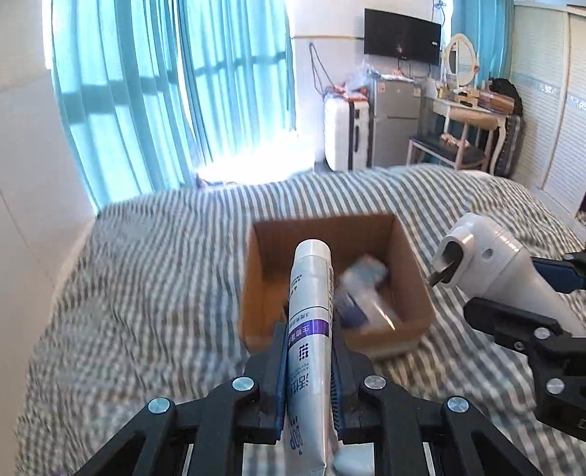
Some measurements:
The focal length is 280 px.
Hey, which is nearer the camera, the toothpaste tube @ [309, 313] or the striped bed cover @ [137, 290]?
Looks like the toothpaste tube.
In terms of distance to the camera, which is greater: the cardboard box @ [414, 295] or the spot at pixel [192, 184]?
Farther: the spot at pixel [192, 184]
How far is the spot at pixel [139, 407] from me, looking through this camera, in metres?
Roughly 0.276 metres from the viewpoint.
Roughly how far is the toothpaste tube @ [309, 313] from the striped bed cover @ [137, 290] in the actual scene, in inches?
About 17.1 inches.
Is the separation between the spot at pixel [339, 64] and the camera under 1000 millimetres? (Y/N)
N
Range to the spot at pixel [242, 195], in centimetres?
The camera is 65.8 centimetres from the spot at pixel [242, 195].
